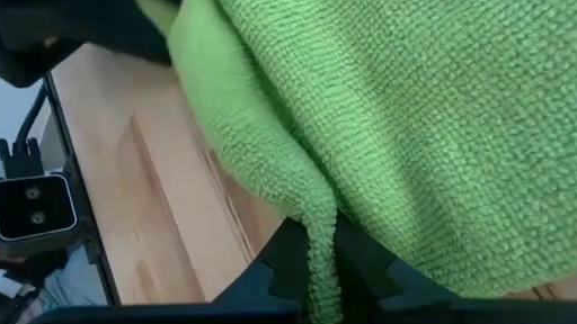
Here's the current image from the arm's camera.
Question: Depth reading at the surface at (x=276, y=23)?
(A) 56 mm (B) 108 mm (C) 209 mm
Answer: B

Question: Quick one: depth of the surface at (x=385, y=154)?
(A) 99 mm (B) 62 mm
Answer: A

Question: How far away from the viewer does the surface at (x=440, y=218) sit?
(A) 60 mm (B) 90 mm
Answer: B

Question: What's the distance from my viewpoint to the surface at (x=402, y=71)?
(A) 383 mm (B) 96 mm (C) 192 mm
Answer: B

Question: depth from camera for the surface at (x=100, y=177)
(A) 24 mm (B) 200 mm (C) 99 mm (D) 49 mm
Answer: B

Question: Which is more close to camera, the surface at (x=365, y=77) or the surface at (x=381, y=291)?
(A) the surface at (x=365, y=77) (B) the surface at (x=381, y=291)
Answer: B

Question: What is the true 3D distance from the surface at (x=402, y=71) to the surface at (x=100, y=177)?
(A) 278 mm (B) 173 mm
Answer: B

